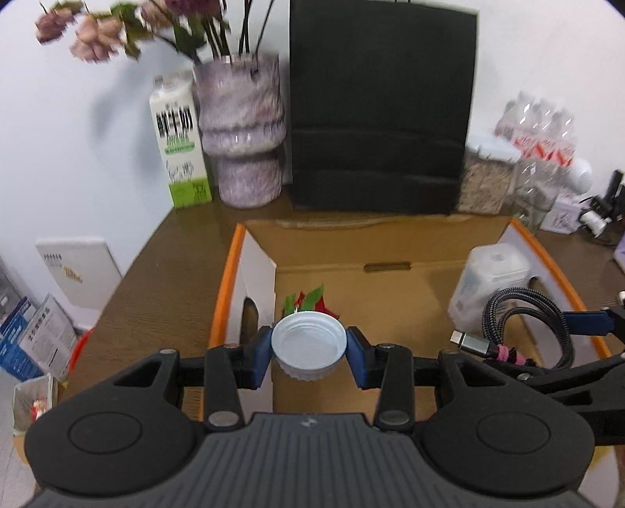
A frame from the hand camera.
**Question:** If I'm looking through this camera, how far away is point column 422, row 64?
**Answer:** 11.9 inches

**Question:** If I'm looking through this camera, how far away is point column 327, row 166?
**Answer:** 16.3 inches

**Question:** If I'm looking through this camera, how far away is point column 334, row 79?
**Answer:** 13.2 inches

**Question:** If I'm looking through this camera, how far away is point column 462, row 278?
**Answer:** 10.0 inches

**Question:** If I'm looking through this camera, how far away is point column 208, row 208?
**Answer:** 18.6 inches

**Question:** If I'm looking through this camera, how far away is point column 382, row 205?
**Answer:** 17.5 inches

